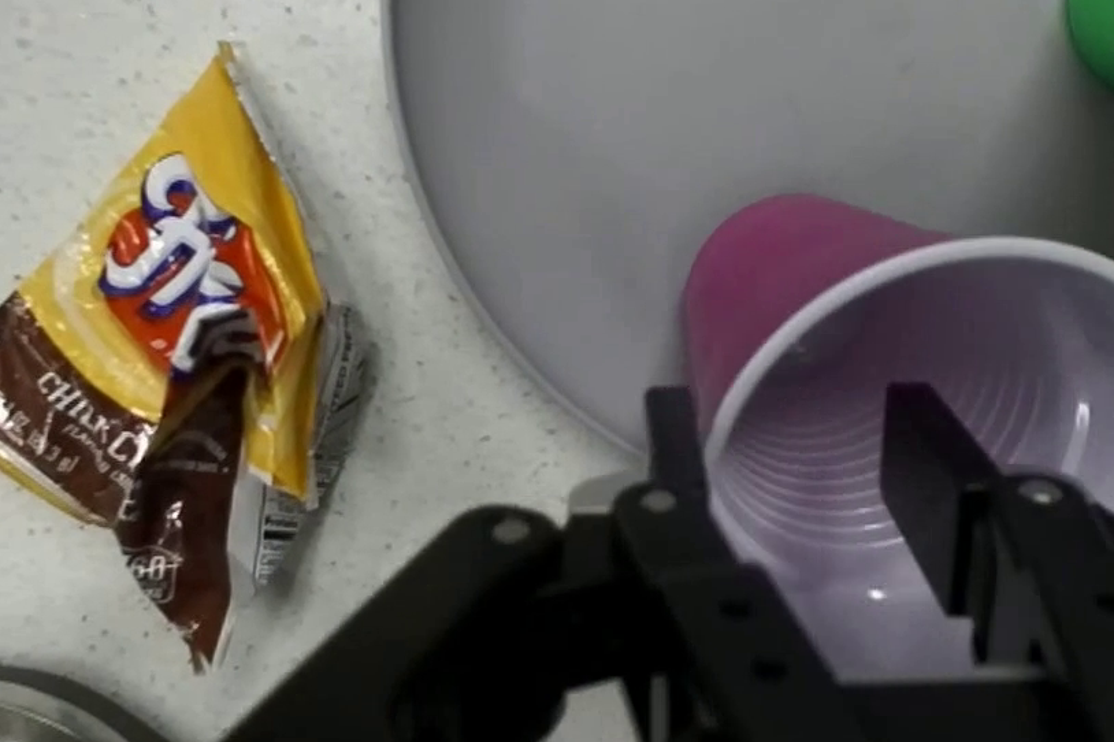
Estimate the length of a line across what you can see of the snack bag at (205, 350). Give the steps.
Physical size ≈ 9.5 cm
Edge pixels: (73, 236), (341, 467)
Size in the image = sqrt((341 - 73)^2 + (467 - 236)^2) = 354 px
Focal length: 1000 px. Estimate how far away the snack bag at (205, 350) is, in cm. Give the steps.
Depth = focal length * physical size / size in the image = 1000 * 9.5 / 354 = 26.8 cm
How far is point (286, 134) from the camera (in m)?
0.270
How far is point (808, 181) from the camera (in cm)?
27.4
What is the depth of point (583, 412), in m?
0.278
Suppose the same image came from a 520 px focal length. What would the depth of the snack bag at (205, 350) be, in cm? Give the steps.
Depth = focal length * physical size / size in the image = 520 * 9.5 / 354 = 14.0 cm
